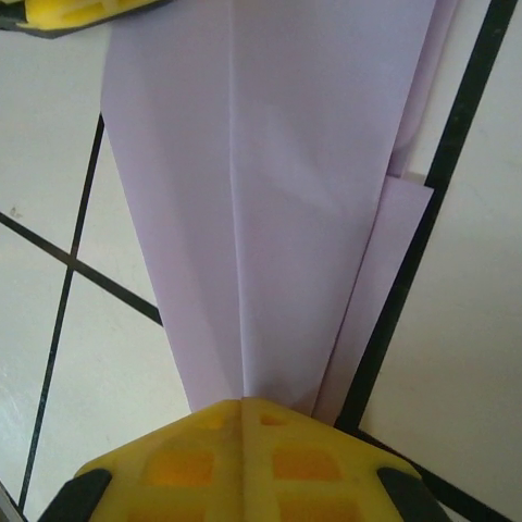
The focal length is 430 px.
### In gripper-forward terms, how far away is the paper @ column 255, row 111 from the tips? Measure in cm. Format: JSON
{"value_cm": 3.3}

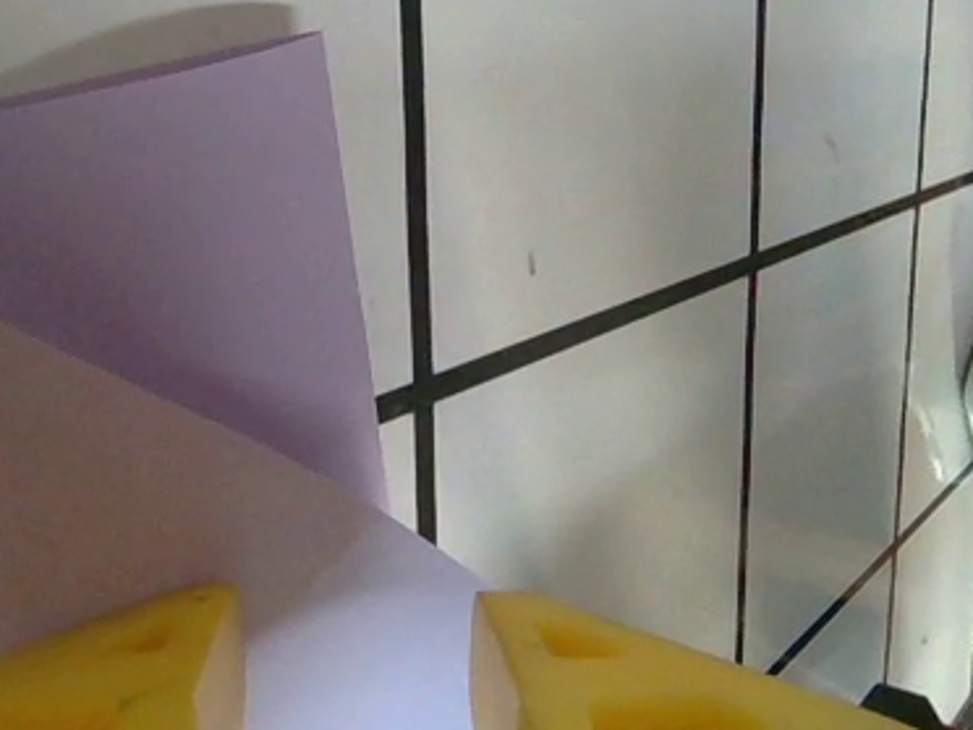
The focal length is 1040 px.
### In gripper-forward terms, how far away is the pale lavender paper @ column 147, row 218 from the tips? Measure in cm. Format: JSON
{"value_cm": 2.7}

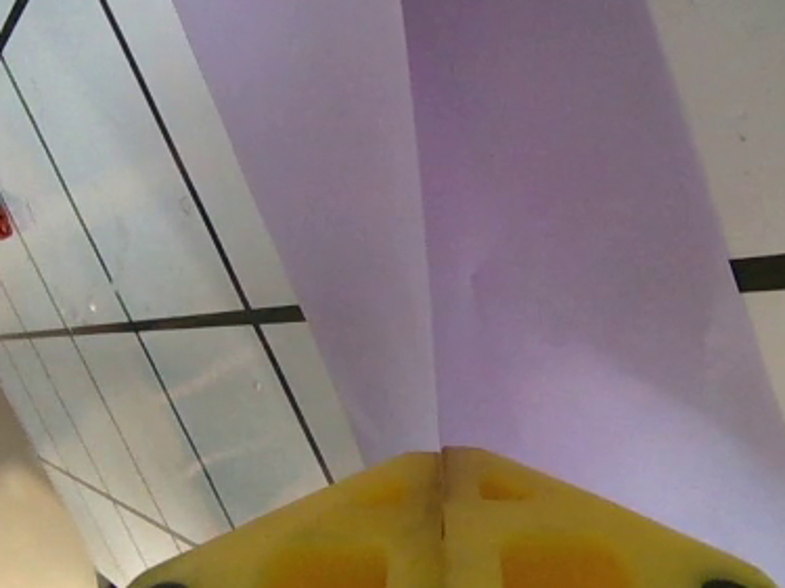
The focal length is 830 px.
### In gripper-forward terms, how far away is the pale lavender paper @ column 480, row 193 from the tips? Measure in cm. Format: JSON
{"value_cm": 3.4}

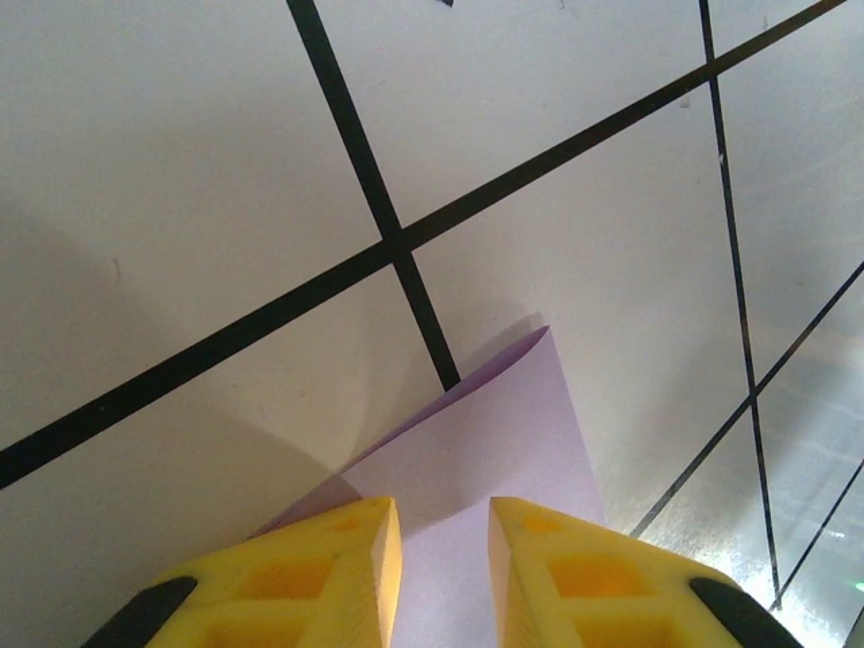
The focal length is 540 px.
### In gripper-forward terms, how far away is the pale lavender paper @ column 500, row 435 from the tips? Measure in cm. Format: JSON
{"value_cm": 1.7}

